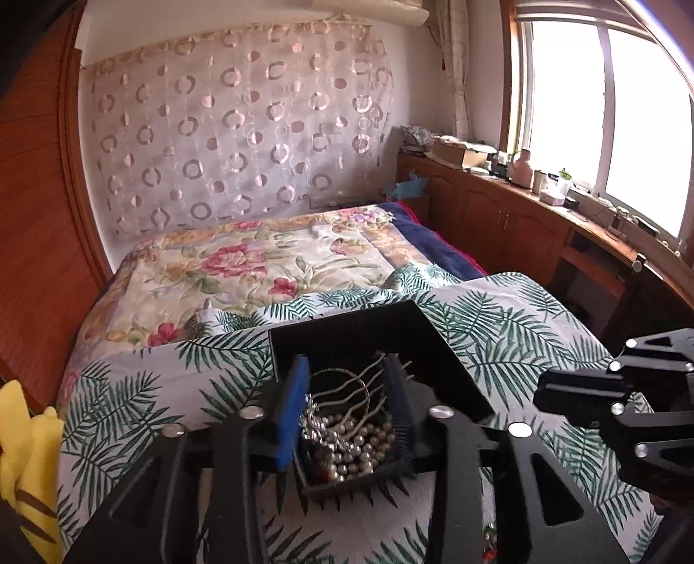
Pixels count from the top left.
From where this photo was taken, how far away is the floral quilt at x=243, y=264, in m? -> approximately 0.94 metres
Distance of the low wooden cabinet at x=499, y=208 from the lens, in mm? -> approximately 1253 millimetres
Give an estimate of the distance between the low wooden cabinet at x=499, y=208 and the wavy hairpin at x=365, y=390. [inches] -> approximately 57 inches
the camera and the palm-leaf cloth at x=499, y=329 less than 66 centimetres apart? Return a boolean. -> true
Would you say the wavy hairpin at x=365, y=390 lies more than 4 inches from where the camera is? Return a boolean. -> true
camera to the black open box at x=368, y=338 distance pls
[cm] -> approximately 23 centimetres
